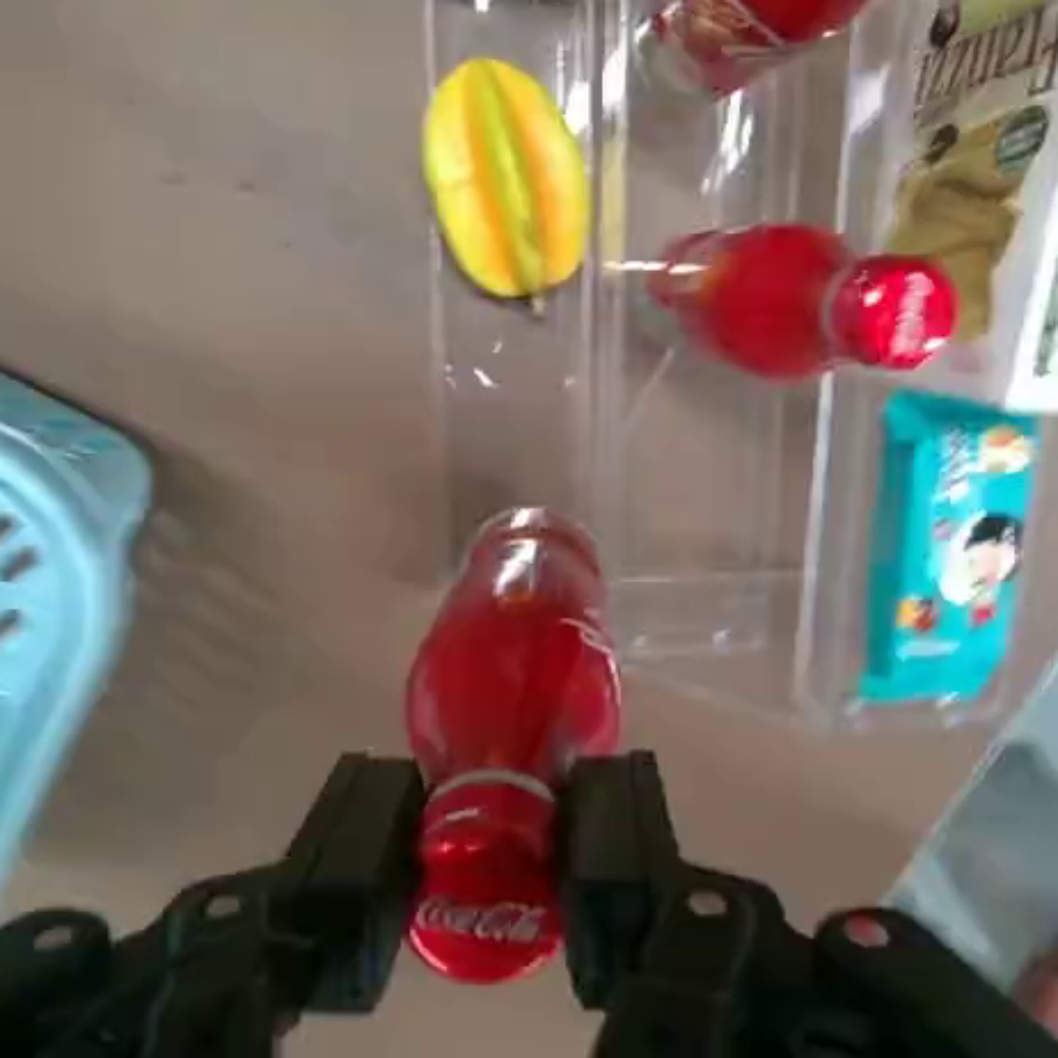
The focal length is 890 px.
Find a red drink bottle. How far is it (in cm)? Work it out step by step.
Location: (779, 301)
Opposite edges: (802, 225), (802, 374)
Span in the image = 374 - 225 = 149 px
Real span ≈ 4.7 cm
Depth = focal length × real span / span in the image = 890 × 4.7 / 149 = 28.1 cm
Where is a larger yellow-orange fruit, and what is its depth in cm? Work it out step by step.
Location: (504, 159)
Opposite edges: (472, 61), (541, 289)
Span in the image = √((541 - 472)² + (289 - 61)²) = 238 px
Real span ≈ 10.1 cm
Depth = focal length × real span / span in the image = 890 × 10.1 / 238 = 37.8 cm
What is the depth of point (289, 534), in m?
0.475
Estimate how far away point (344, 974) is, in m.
0.107
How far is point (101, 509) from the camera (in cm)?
30.4
